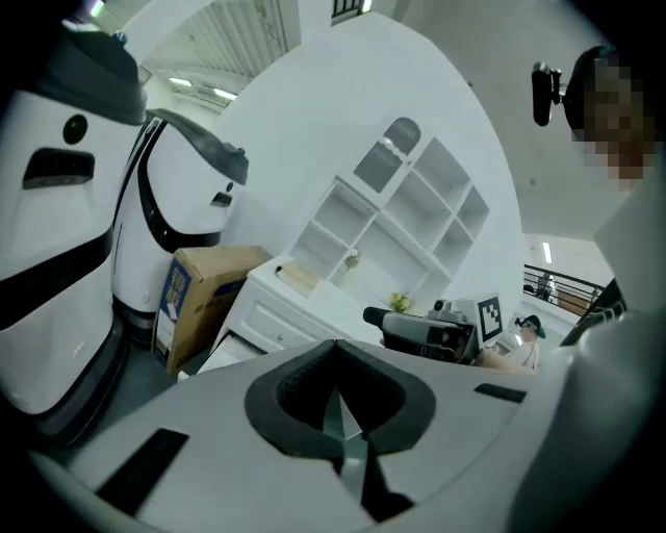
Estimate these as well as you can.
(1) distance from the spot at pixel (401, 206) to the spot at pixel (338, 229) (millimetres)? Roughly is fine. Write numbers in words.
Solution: Five hundred seventeen millimetres
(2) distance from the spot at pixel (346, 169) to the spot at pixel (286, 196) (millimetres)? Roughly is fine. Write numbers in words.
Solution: Four hundred eighty-five millimetres
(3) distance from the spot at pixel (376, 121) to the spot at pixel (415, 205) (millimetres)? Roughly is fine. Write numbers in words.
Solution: Seven hundred forty-two millimetres
